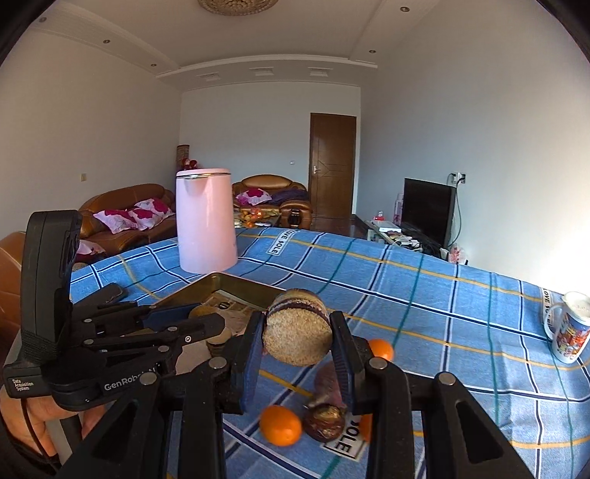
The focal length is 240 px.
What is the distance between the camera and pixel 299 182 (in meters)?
4.384

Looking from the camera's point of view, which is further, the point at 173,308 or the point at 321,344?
the point at 173,308

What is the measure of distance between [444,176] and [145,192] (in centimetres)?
353.7

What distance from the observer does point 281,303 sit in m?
0.110

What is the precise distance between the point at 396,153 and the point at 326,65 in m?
1.979

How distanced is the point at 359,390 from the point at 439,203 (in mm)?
1763

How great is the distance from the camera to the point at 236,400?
6.1 cm

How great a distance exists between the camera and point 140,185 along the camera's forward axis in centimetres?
278.2

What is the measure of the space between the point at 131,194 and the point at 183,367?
3149 millimetres

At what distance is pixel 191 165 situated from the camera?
4.013 meters

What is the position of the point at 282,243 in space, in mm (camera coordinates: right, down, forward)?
(-29, 10, 549)

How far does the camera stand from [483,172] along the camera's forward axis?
113.4 cm

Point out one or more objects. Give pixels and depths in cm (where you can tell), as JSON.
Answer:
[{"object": "mug", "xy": [570, 328]}, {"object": "cloth", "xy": [464, 338], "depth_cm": 26.2}]

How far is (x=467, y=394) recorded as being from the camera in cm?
4.9

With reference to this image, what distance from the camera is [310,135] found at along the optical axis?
416.1cm

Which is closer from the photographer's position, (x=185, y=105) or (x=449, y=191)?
(x=449, y=191)

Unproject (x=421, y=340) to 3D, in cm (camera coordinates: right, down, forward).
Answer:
(17.8, 13.9, 27.3)

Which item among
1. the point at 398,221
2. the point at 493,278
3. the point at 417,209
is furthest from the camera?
the point at 398,221
